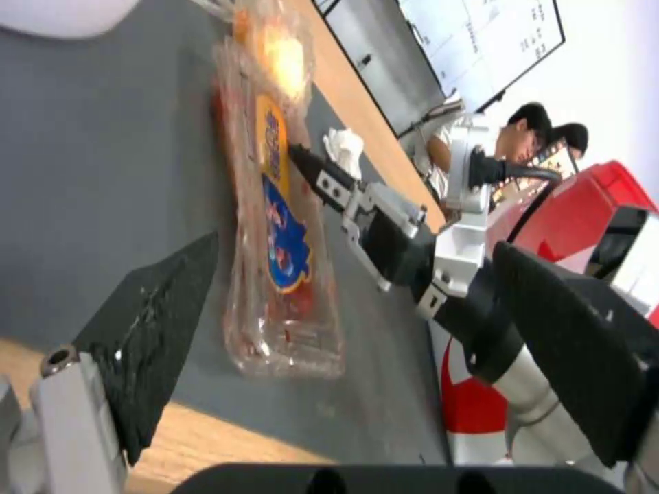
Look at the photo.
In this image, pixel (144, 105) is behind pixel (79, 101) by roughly 36 mm.
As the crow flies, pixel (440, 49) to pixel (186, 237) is 3059 mm.
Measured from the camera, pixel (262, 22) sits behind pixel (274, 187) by 73 mm.
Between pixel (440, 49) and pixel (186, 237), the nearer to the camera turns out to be pixel (186, 237).
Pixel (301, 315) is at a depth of 220 mm.
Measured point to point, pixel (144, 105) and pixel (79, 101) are 40 mm apart.
